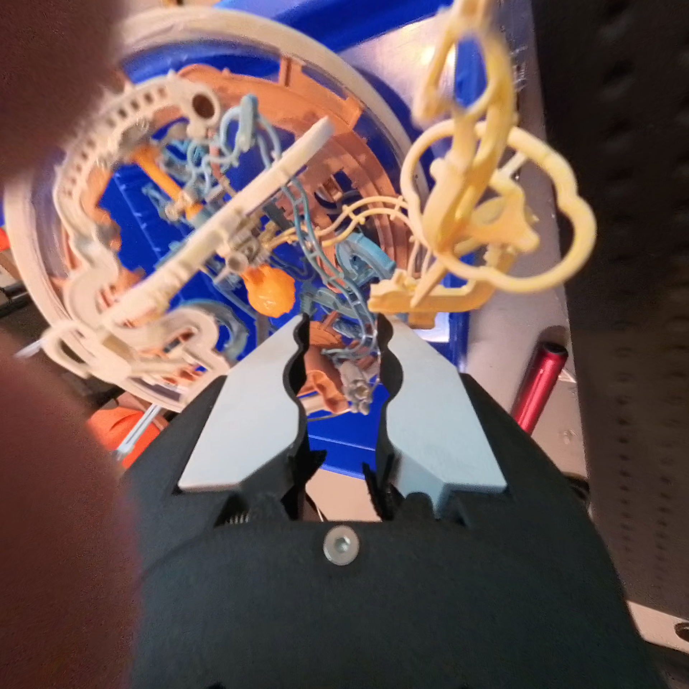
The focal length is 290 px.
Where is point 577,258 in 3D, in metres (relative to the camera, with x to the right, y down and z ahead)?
(0.064, -0.024, 0.080)

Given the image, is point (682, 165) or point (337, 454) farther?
point (337, 454)

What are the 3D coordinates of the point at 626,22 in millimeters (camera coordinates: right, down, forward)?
(113, -129, 116)

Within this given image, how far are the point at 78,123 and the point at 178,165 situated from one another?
0.039 meters

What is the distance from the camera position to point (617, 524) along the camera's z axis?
28.5 centimetres

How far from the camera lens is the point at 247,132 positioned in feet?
0.358

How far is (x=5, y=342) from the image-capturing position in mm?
1049

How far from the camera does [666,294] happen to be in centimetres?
16.1

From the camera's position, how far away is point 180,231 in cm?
25.0

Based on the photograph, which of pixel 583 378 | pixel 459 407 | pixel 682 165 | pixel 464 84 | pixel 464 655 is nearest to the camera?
pixel 464 655

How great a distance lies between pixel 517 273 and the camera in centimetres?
20.2

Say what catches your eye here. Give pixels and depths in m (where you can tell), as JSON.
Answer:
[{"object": "black perforated panel", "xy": [626, 223], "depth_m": 0.151}, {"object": "red cylinder", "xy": [537, 388], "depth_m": 0.229}, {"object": "blue bin", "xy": [373, 22], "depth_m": 0.143}, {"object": "clear ball maze", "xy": [209, 209]}]

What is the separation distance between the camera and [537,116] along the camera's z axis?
15.3 centimetres

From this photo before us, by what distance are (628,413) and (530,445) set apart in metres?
0.216

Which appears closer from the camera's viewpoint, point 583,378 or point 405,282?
point 405,282

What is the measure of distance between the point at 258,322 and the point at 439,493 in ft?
0.420

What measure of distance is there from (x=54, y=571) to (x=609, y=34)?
0.233 metres

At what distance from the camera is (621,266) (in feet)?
0.534
